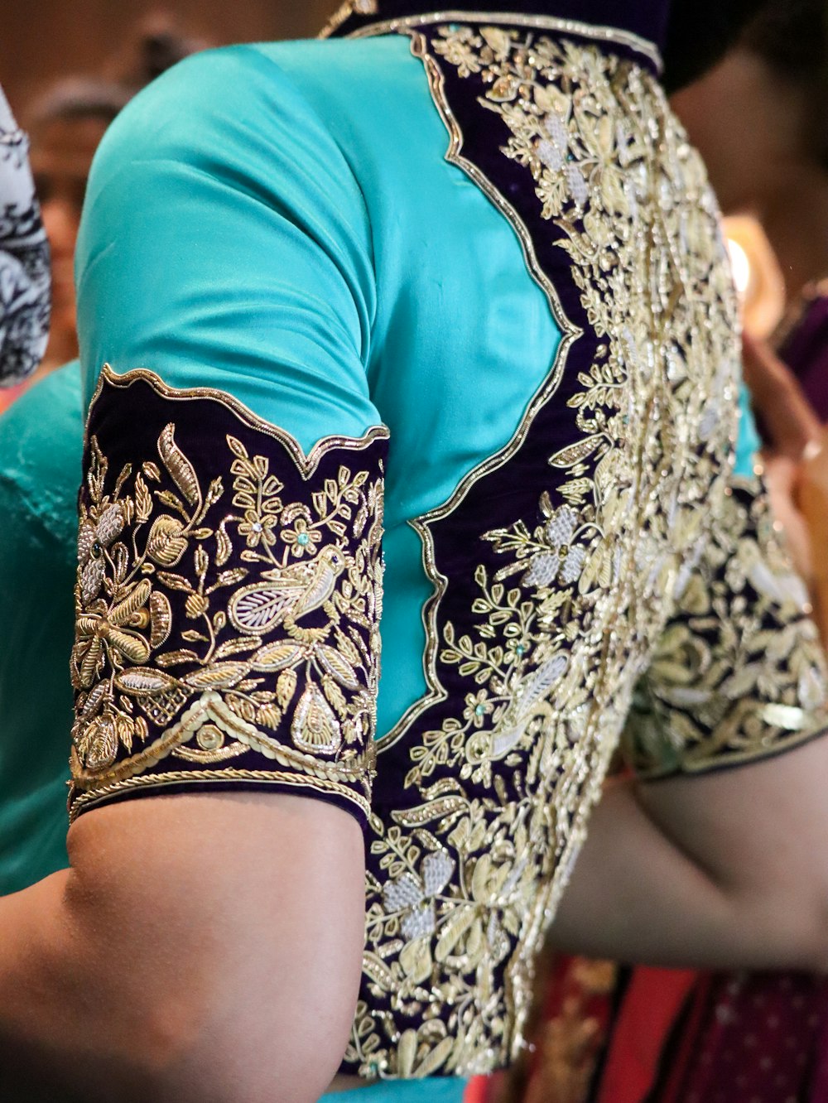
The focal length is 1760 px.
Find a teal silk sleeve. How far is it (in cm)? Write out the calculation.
Pixel: (225, 450)
Edges: (225, 53), (230, 781)
Span in the image = sqrt((230 - 225)**2 + (781 - 53)**2) = 728 px
True span ~ 29.4 cm
Depth = focal length * true span / span in the image = 1760 * 29.4 / 728 = 71.1 cm
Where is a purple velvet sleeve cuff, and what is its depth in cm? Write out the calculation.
Pixel: (222, 601)
Edges: (205, 389), (238, 787)
Span in the image = sqrt((238 - 205)**2 + (787 - 389)**2) = 399 px
True span ~ 15.8 cm
Depth = focal length * true span / span in the image = 1760 * 15.8 / 399 = 69.7 cm
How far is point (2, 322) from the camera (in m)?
0.882
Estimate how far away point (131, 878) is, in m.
0.669
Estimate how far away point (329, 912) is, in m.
0.681
